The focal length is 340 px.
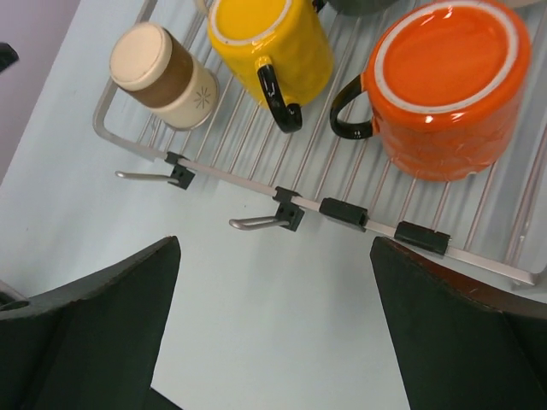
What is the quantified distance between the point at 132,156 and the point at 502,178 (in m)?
0.426

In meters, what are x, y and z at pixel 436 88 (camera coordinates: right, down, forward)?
(0.081, -0.061, 0.168)

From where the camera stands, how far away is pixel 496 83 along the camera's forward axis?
153 mm

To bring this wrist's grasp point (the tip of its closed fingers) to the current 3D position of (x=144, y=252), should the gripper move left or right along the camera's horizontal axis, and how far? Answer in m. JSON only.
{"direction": "left", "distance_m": 0.048}

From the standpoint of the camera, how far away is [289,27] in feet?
0.773

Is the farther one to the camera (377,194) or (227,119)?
(227,119)

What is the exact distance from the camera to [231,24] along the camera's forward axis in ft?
0.843

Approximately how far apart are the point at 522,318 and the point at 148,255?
4.26 inches

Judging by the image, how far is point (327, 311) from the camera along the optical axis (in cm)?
29.5

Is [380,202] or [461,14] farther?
[380,202]

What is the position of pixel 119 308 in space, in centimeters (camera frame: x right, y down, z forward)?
(-4.5, 2.9, 9.5)

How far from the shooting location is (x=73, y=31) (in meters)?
0.612

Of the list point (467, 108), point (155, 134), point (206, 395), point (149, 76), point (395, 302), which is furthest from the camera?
point (155, 134)

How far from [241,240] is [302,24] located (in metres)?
0.208

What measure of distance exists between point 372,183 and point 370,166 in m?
0.017

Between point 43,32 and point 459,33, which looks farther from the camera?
point 43,32

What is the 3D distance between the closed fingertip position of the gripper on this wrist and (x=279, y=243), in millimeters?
182

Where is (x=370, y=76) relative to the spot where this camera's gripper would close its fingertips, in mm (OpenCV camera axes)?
(53, -90, 37)

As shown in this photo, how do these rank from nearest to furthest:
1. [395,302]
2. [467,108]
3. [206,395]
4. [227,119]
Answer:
[395,302], [467,108], [206,395], [227,119]

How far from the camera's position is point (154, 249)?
12.6 centimetres

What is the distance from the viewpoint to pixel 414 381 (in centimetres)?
10.6

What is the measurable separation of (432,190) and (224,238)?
0.209 m

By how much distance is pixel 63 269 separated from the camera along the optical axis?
0.460m

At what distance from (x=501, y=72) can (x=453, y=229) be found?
5.63 inches

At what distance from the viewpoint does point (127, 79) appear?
0.953 feet

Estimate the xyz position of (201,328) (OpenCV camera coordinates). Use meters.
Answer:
(-0.079, 0.125, 0.345)

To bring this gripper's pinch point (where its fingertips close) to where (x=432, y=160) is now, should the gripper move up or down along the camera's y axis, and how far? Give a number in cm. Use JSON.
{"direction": "up", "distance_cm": 4.6}
